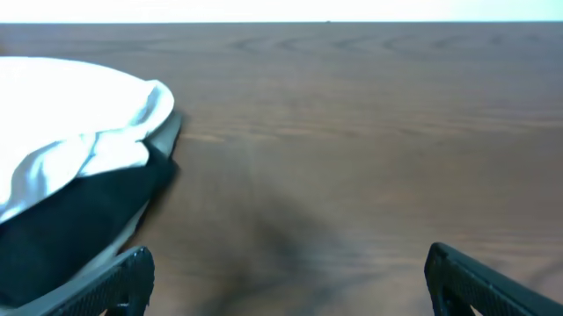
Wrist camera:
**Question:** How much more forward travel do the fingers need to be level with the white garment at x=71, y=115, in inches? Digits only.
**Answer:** 6.7

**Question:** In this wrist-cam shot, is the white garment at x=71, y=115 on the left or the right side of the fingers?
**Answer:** left

